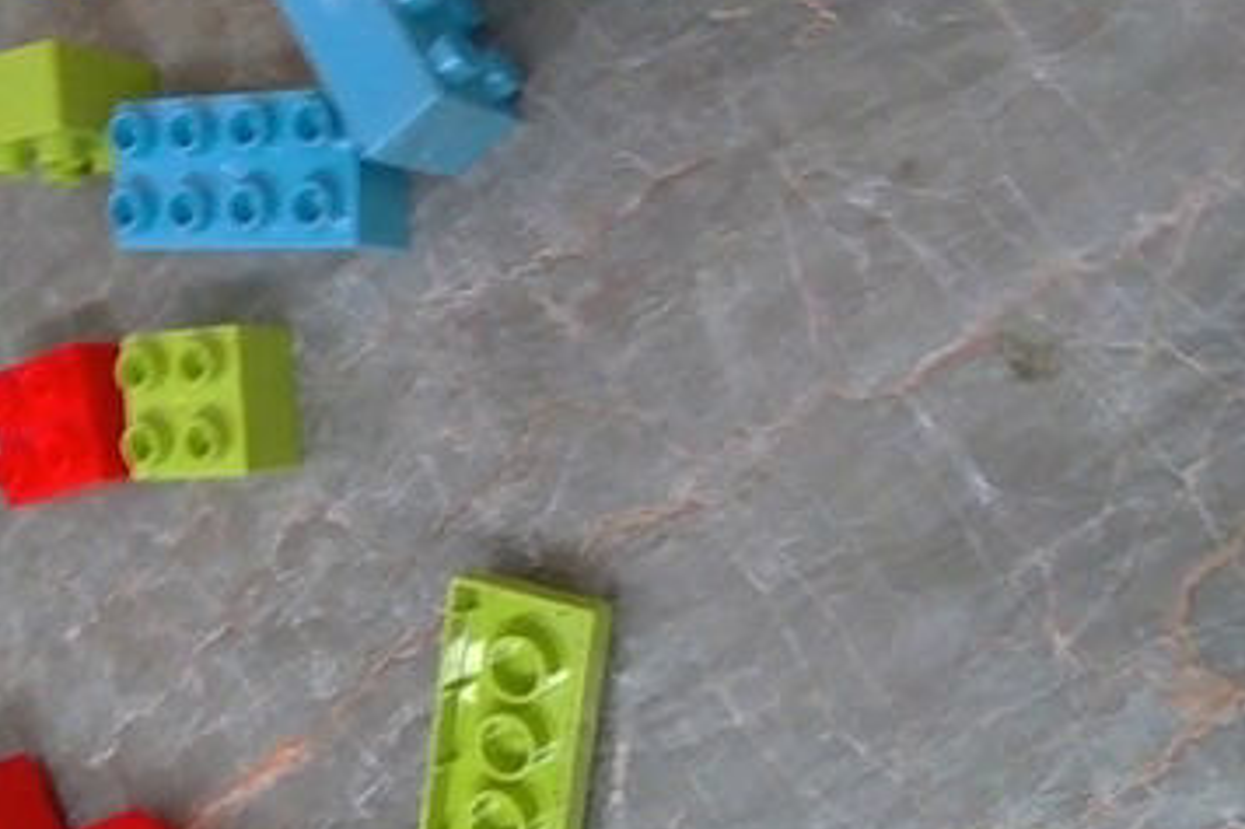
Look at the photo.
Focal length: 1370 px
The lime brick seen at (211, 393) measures 4 cm across.
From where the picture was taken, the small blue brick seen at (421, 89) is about 25 cm away.
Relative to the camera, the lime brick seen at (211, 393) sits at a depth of 29 cm.
